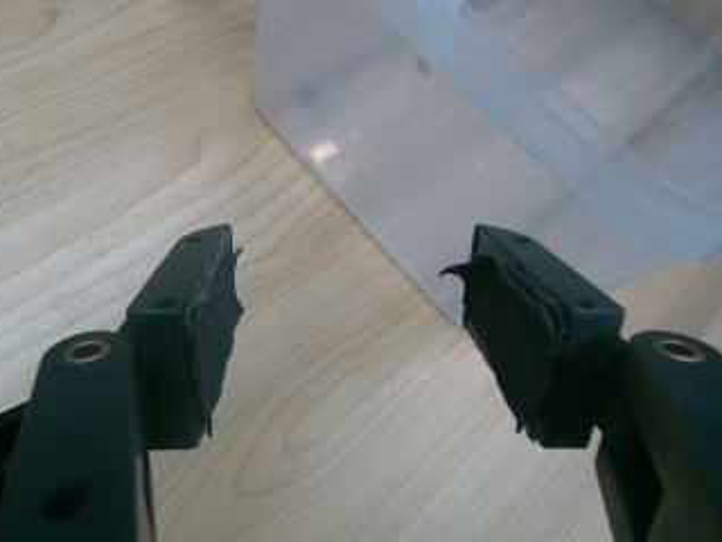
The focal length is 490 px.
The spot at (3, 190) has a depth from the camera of 17.8 cm.
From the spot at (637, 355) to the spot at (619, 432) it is 1.2 cm.
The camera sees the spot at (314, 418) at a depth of 17.6 cm.
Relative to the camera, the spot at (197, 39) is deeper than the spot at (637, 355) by 16.4 cm.
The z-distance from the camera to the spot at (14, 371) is 15.4 cm.
